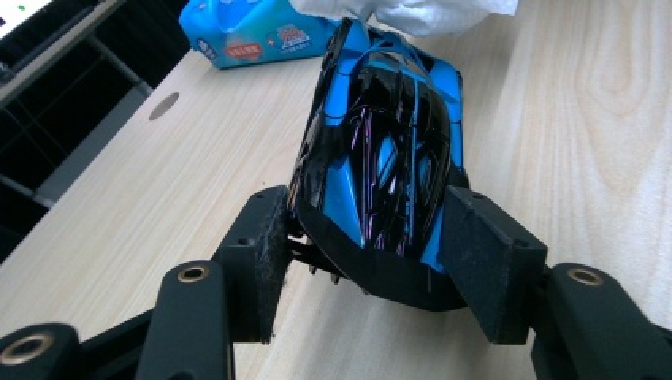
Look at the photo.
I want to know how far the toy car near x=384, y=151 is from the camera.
Estimated at 0.100 m.
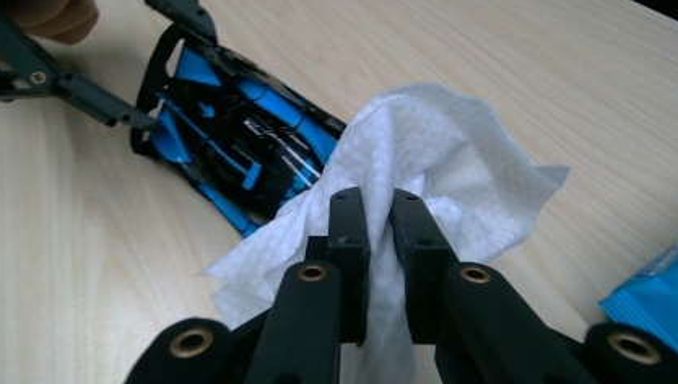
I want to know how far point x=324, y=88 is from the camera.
Estimated at 0.248 m.
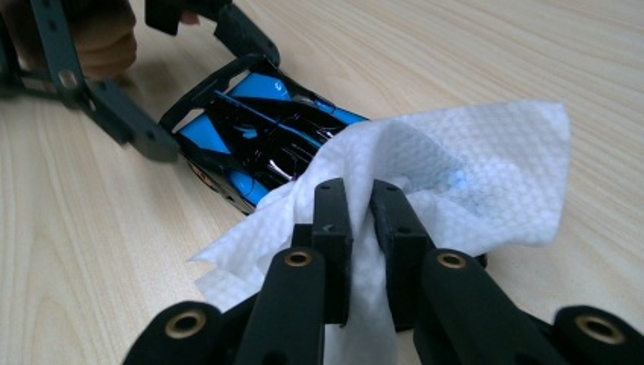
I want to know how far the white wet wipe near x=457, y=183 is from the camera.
Estimated at 0.113 m.
